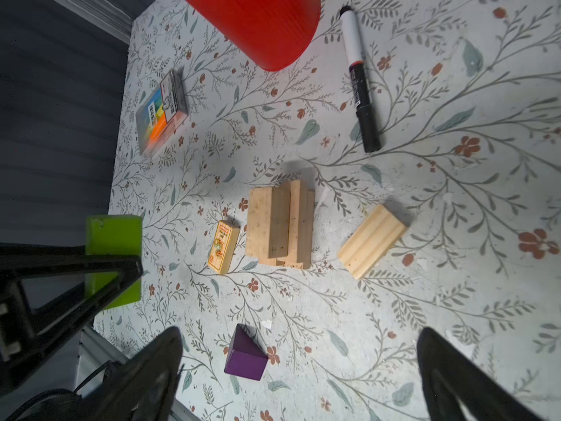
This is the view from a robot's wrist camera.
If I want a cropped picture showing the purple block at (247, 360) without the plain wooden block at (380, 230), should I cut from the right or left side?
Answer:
right
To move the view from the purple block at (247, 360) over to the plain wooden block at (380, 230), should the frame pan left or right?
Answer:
right
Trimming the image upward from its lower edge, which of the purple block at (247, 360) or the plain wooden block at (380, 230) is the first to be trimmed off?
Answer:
the purple block
